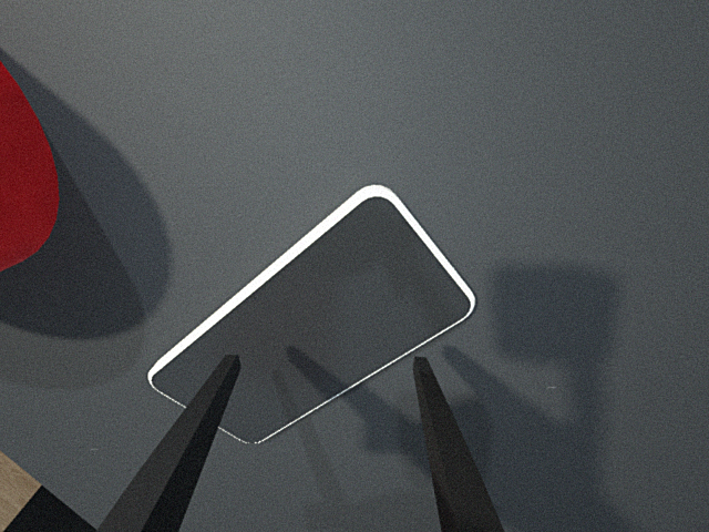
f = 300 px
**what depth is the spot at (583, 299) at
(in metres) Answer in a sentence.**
The scene depth at the spot at (583, 299) is 0.13 metres.

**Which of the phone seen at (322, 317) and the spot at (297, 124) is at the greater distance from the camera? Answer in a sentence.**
As for the phone seen at (322, 317) and the spot at (297, 124), the farther away is the phone seen at (322, 317).

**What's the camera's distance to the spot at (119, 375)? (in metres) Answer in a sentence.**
From the lens, the spot at (119, 375) is about 0.15 metres away.

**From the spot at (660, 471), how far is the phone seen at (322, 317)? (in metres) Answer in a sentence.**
The vector from the spot at (660, 471) to the phone seen at (322, 317) has a length of 0.24 metres.

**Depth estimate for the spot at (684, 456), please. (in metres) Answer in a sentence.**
Seen from the camera, the spot at (684, 456) lies at a depth of 0.18 metres.

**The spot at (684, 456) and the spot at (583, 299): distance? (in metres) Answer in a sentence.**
As the crow flies, the spot at (684, 456) to the spot at (583, 299) is 0.15 metres.

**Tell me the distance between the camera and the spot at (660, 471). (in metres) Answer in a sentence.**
The estimated depth of the spot at (660, 471) from the camera is 0.19 metres.

